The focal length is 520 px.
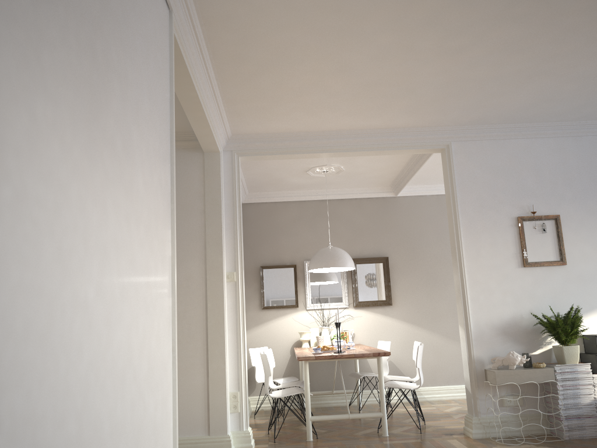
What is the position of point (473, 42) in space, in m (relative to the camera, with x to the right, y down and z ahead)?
(1.14, -1.24, 3.37)

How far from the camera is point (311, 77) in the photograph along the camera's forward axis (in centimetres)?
374

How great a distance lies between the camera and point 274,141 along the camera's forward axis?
15.8 ft

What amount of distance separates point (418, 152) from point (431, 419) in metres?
2.74

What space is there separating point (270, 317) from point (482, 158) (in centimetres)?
330

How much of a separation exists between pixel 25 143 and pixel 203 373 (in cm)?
356

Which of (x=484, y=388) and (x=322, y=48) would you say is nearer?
(x=322, y=48)

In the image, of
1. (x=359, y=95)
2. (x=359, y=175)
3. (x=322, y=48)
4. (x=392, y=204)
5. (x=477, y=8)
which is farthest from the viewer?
(x=392, y=204)

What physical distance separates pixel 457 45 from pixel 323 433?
11.8 ft

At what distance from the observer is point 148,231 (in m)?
2.05

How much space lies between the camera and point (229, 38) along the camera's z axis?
318 centimetres

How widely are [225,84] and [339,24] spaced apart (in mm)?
1055

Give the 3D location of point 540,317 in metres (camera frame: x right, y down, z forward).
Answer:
(2.17, 0.77, 4.64)

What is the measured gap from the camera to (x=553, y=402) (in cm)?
435

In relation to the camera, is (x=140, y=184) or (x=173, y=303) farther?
(x=173, y=303)

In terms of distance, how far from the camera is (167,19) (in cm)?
262

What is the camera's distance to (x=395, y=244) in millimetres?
6890

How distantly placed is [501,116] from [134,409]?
4097 mm

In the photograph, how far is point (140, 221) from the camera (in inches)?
76.4

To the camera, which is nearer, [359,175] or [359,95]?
[359,95]

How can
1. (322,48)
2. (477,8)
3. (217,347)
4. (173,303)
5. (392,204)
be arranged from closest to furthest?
1. (173,303)
2. (477,8)
3. (322,48)
4. (217,347)
5. (392,204)

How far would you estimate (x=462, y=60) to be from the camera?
3.60 meters

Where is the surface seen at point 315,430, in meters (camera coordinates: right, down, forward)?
(0.15, 1.82, 4.75)
